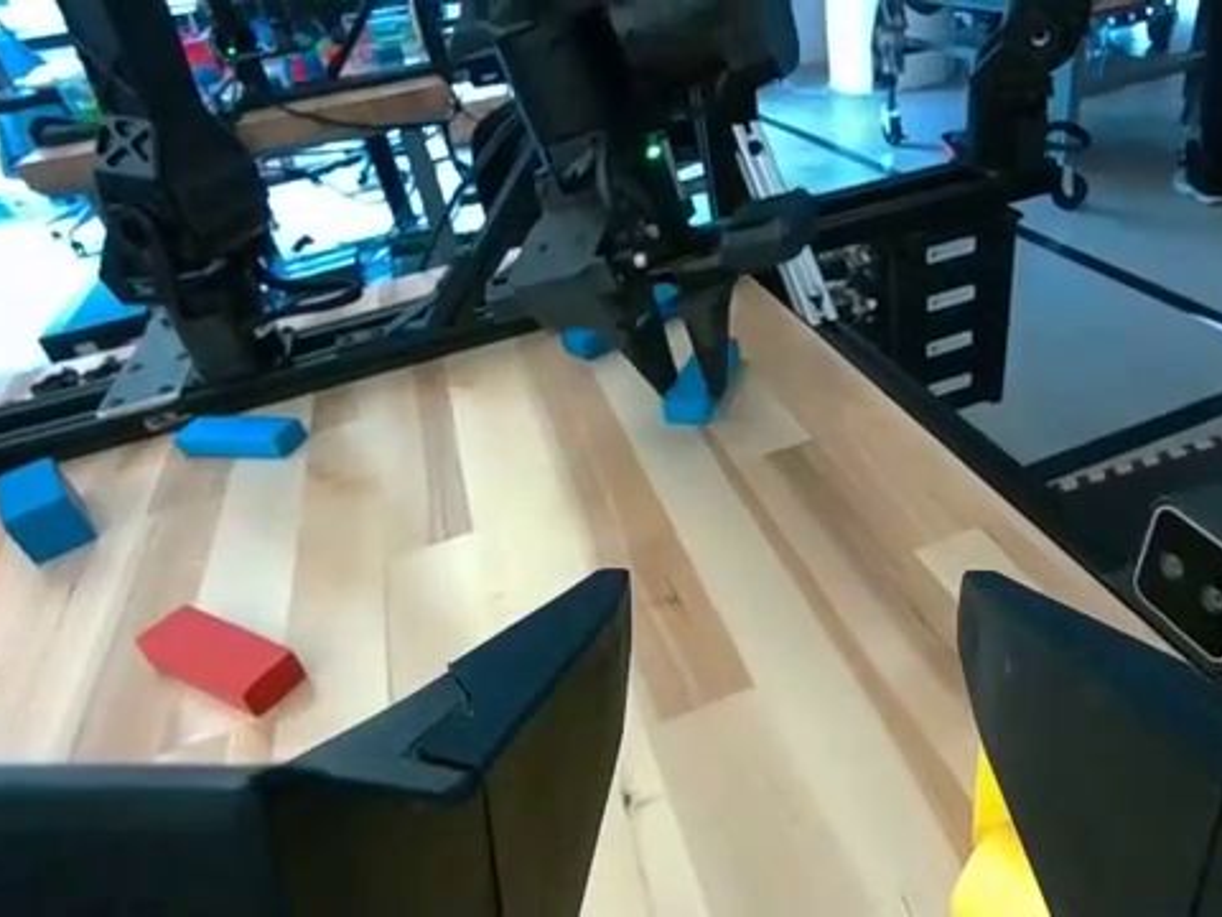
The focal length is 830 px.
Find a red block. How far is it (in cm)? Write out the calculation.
Location: (245, 671)
Edges: (206, 691), (236, 624)
Size in the image = √((236 − 206)² + (691 − 624)²) = 73 px
Physical size ≈ 2.9 cm
Distance = focal length × physical size ÷ size in the image = 830 × 2.9 ÷ 73 = 33.0 cm
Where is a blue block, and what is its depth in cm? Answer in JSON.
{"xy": [47, 526], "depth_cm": 42.3}
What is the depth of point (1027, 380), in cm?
187.2
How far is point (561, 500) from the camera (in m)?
0.41
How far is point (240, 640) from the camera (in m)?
0.34
